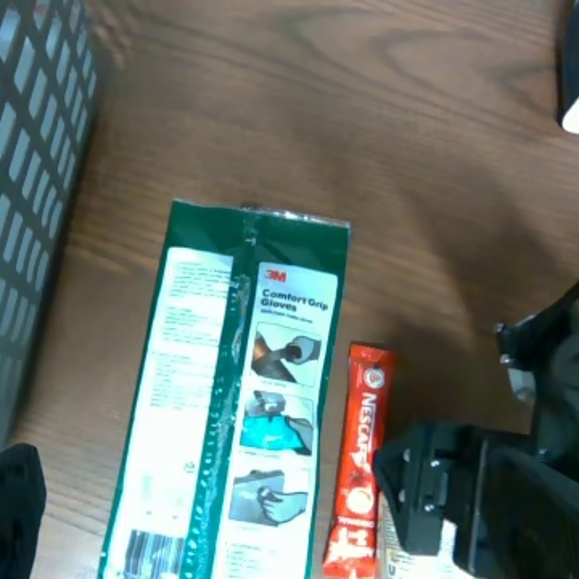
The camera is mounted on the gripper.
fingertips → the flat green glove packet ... 268 mm
